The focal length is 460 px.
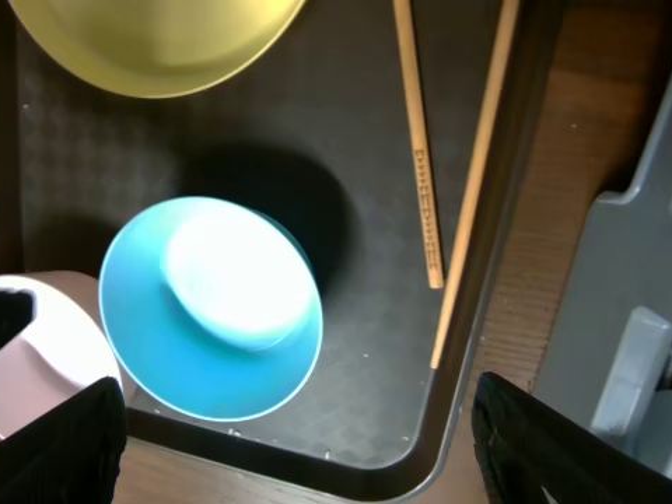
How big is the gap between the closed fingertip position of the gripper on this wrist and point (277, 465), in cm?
22.1

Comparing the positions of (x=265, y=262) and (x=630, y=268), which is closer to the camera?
(x=630, y=268)

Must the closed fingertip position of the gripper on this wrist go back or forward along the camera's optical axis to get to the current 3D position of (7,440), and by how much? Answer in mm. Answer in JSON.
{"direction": "back", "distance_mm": 32}

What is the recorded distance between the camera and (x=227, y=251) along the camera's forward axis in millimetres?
260

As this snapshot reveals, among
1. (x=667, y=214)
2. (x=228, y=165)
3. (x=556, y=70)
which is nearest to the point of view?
(x=667, y=214)

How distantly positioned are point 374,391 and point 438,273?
8.2 cm

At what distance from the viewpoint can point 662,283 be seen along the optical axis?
0.172 m

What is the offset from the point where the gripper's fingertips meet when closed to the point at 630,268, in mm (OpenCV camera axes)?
(127, -28, 98)

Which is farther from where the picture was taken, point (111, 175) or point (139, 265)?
point (111, 175)

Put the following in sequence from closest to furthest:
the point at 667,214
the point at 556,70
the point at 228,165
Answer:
the point at 667,214 → the point at 556,70 → the point at 228,165

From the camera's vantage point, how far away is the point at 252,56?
0.714ft

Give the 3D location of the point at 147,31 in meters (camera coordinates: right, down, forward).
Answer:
(-0.102, -0.119, 0.235)

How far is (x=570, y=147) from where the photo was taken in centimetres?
22.9

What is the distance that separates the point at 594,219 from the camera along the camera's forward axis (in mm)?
228

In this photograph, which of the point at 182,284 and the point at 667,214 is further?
the point at 182,284

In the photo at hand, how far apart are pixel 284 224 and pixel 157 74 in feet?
0.352

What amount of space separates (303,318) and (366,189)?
8.0 centimetres

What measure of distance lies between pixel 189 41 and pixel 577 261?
0.752ft

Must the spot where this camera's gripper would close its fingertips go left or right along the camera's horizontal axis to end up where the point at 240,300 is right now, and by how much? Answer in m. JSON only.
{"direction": "left", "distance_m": 0.047}

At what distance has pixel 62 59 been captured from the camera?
22.7 cm

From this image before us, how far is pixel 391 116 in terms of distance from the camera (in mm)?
233

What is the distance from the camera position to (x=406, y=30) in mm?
220

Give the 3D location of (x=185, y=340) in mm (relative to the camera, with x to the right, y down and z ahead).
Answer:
(-90, 53, 264)

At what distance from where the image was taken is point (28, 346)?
0.957 ft

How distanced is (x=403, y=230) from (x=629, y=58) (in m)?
0.126

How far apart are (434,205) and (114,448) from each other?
19.0 cm

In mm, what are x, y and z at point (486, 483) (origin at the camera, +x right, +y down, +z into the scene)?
(30, 46, 93)
